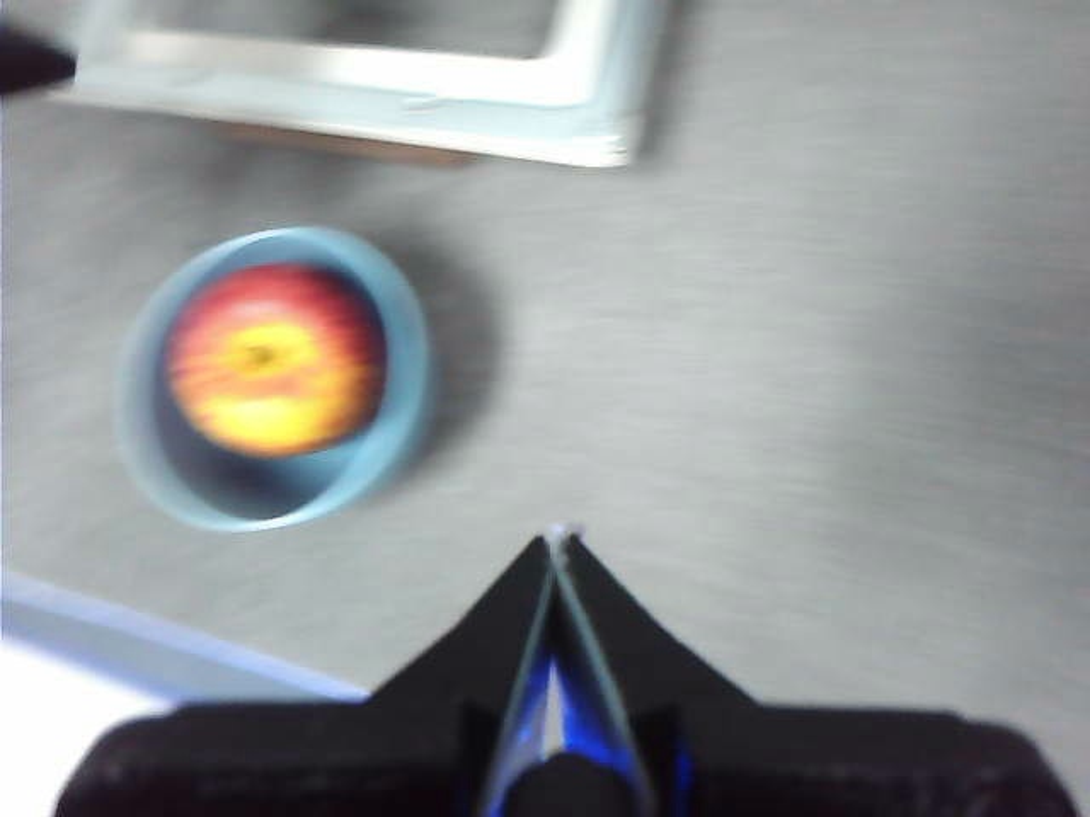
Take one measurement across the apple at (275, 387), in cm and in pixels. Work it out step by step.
Physical size ~ 7.4 cm
Opposite edges: (275, 264), (275, 455)
Size in pixels = 455 - 264 = 191 px
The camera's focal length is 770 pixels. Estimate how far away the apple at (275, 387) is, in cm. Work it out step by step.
Depth = focal length * physical size / size in pixels = 770 * 7.4 / 191 = 29.8 cm
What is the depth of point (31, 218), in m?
0.422
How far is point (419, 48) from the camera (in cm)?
39.0
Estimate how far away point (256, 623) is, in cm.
33.6
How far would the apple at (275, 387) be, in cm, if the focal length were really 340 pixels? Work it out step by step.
Depth = focal length * physical size / size in pixels = 340 * 7.4 / 191 = 13.2 cm
